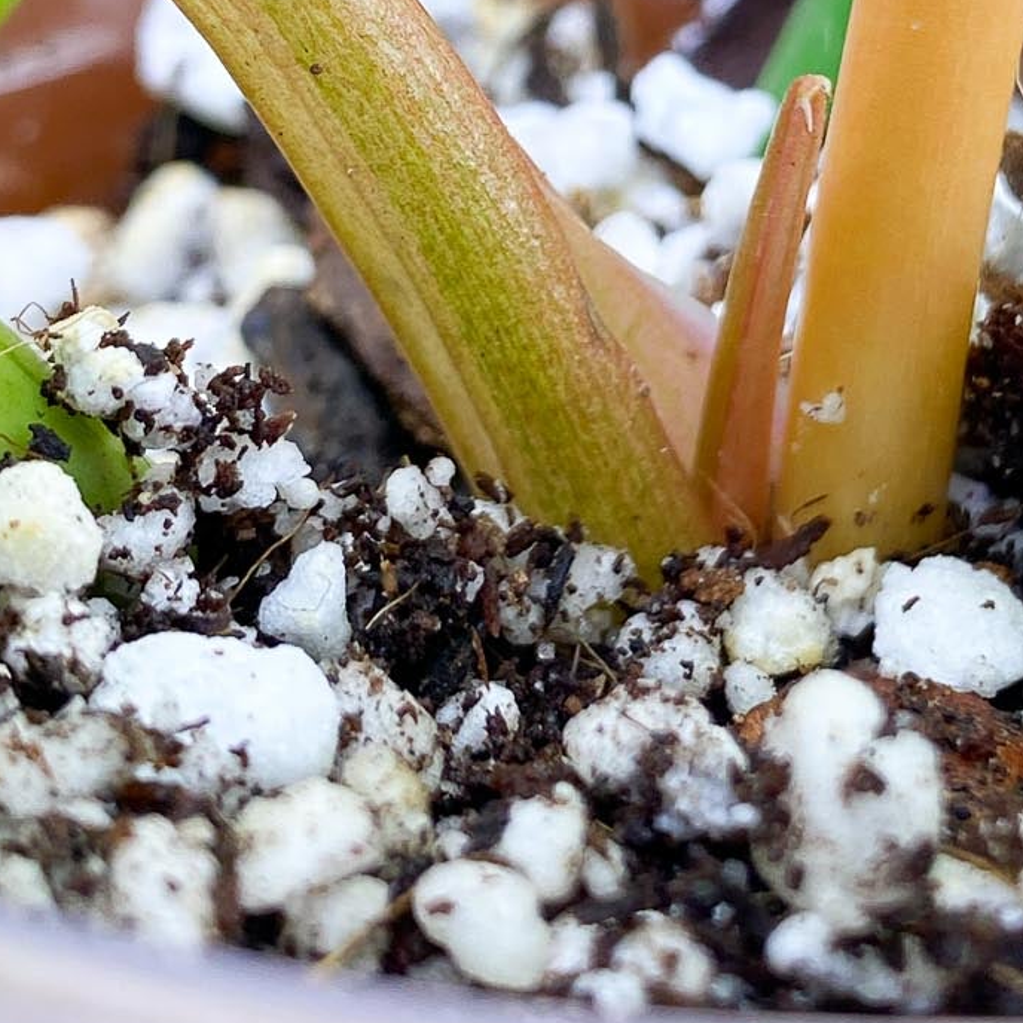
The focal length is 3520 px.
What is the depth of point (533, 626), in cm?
15.9
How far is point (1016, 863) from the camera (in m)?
0.140
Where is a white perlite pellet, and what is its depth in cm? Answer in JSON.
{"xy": [852, 799], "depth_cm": 14.1}
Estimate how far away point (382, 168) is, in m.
0.157
